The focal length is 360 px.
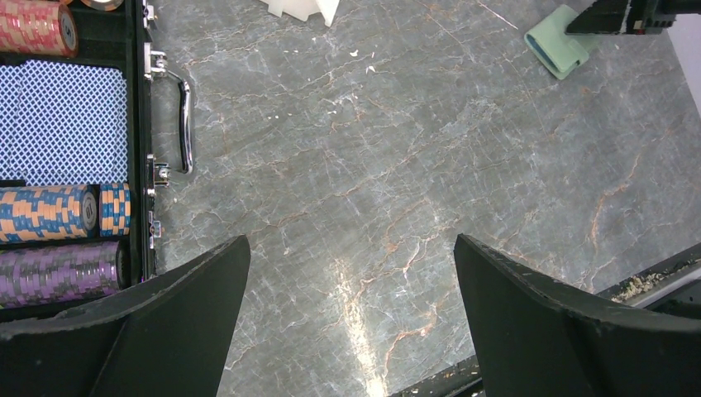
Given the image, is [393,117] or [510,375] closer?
[510,375]

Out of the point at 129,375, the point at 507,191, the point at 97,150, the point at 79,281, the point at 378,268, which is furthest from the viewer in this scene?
the point at 507,191

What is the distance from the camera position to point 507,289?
99 millimetres

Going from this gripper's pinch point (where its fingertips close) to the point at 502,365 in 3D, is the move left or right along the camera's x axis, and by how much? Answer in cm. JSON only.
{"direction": "right", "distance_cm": 4.4}

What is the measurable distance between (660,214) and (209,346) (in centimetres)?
64.5

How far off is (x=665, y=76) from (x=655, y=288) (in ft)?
1.170

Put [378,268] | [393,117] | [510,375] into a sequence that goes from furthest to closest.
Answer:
[393,117], [378,268], [510,375]

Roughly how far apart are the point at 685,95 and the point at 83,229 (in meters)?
0.848

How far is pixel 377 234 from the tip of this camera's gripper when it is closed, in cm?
22.0

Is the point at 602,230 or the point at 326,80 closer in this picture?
the point at 326,80

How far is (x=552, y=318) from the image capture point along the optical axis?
0.076m

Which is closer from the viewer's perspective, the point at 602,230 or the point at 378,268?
the point at 378,268

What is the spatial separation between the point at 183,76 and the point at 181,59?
17mm

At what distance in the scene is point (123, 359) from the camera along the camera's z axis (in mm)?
68

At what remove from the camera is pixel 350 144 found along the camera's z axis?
37.5cm

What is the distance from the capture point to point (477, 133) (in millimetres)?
434

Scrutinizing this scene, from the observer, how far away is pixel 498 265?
0.108 m

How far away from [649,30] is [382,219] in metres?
0.404

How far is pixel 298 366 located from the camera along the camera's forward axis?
0.319 metres

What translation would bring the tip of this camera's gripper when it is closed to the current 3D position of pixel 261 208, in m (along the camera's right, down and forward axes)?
(-0.086, -0.011, 0.184)

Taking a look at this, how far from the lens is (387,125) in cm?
39.4

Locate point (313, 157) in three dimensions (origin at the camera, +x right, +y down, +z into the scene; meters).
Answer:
(-0.043, -0.043, 0.359)

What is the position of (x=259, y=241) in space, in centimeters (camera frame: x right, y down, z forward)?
(-8.9, 3.8, 32.7)

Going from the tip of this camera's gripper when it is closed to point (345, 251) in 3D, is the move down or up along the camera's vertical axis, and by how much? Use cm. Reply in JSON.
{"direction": "down", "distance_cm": 3.2}

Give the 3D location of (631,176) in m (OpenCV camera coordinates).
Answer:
(0.399, -0.034, 0.516)

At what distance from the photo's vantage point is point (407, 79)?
41.4 centimetres

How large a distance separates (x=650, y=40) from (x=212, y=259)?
776 mm
